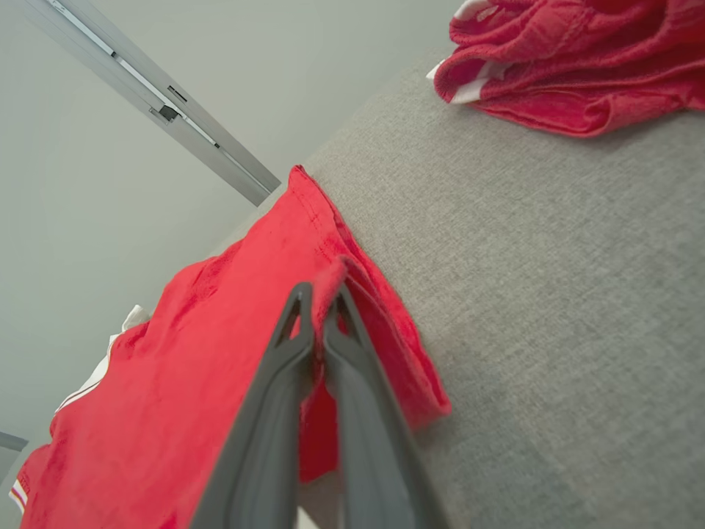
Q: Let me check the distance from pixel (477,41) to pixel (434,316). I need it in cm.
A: 14.0 centimeters.
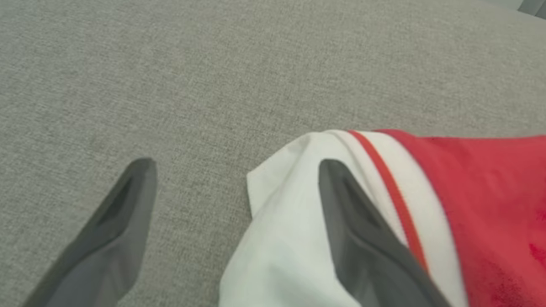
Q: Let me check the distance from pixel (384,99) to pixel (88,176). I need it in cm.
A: 15.6 centimeters.
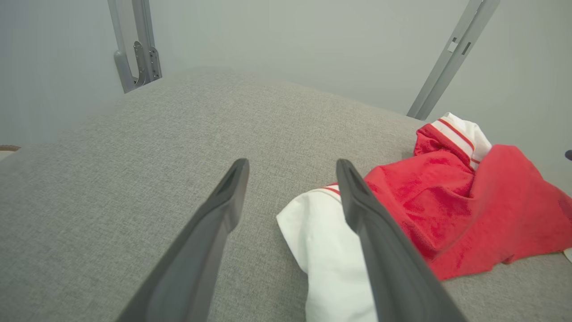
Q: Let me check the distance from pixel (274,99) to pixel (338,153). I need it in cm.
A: 14.4 centimeters.
